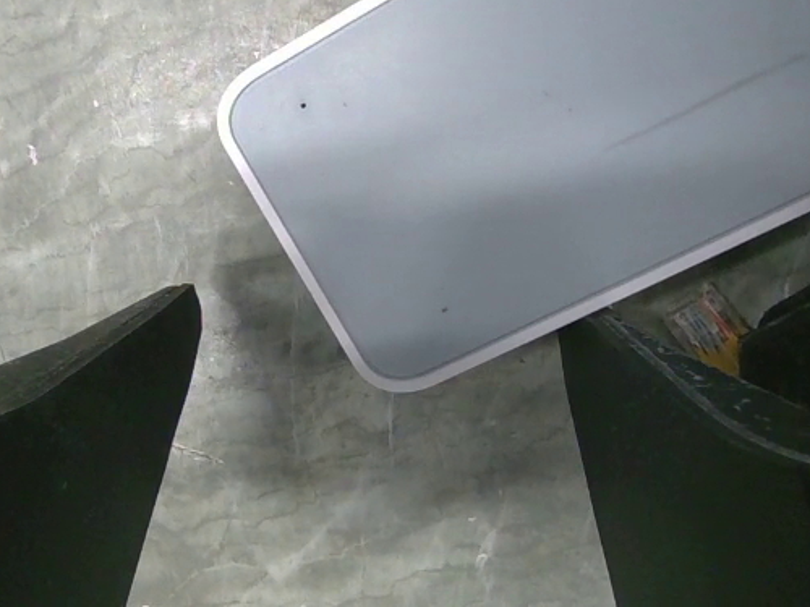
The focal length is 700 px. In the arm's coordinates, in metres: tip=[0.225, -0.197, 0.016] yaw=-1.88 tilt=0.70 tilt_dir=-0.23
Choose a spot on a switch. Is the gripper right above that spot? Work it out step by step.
Switch: pixel (554, 106)
Spot straight below the gripper: (376, 304)
Gap right in the picture ≈ 0.032 m
Gap up in the picture ≈ 0.043 m
Picture right, in the arm's axes = (cos(yaw), sin(yaw)) = (cos(-1.88), sin(-1.88)) = (-0.304, -0.953)
Picture up, in the arm's axes = (-sin(yaw), cos(yaw)) = (0.953, -0.304)
Move = gap right · picture right + gap up · picture up = 0.032 · (-0.304, -0.953) + 0.043 · (0.953, -0.304) = (0.031, -0.044) m
Goal = tip + move = (0.225, -0.197) + (0.031, -0.044) = (0.256, -0.241) m
Length of the move = √(0.031² + (-0.044)²) = 0.054 m
Lined up (within 0.02 m)? 0.054 ≥ 0.02, so no
